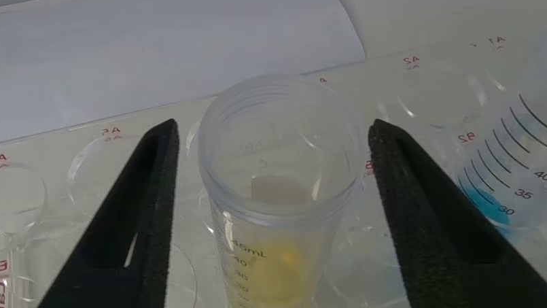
Camera-wise, the surface at <359, 285> or the surface at <28, 147>, which is closer? -> The surface at <359, 285>
Tell me the distance between the surface at <461, 95> and the surface at <546, 17>. No need to be exact. Spell it out. -> Ten centimetres
closer one? the surface at <546, 17> / the surface at <190, 203> -> The surface at <190, 203>
quick check: the surface at <461, 95> or the surface at <34, 225> closer to cam? -> The surface at <34, 225>
